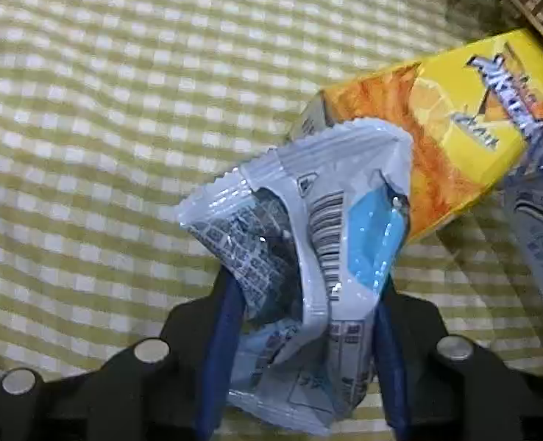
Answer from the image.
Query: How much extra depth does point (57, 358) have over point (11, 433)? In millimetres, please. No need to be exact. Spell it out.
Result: Seventy-one millimetres.
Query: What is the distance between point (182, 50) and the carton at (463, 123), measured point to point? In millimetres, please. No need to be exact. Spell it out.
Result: One hundred twelve millimetres.
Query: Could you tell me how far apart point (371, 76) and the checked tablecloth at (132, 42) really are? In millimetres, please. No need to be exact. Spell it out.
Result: Ninety-two millimetres.
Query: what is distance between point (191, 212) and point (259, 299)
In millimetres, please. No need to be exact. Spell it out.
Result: Twenty-eight millimetres.
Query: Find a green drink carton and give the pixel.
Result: Not visible.
